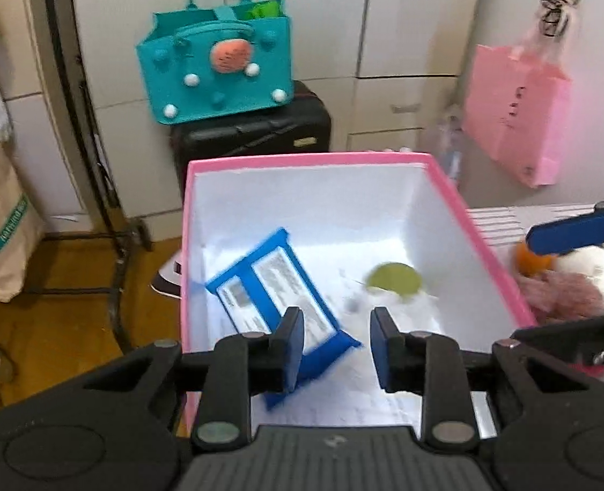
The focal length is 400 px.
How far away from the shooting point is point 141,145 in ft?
3.233

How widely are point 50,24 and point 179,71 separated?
0.276m

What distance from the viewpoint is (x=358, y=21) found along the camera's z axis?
89.5cm

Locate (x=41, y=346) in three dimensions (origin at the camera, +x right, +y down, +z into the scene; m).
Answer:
(-0.766, 0.303, 0.965)

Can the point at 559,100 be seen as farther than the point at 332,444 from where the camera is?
Yes

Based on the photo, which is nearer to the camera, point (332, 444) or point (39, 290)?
point (332, 444)

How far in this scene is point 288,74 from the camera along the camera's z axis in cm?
76.7

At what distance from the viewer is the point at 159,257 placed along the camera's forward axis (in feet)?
3.974

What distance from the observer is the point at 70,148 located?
1051 millimetres

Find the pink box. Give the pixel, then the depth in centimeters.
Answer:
[468,235], 28.2 centimeters

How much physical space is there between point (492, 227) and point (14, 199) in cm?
111.5

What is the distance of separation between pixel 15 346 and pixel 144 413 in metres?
1.250

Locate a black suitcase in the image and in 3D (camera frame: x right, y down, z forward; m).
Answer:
[253, 133], at (-0.103, -0.232, 0.806)

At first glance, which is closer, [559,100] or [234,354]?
[234,354]

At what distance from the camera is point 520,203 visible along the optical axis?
91.6 cm

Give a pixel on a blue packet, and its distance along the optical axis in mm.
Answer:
(274, 289), 318 mm

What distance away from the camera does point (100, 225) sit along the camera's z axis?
1.266 m

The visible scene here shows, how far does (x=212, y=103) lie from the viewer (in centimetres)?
76.7

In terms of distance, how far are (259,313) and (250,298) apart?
1.5cm

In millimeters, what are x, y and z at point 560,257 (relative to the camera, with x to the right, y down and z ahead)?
(260, 15, 344)
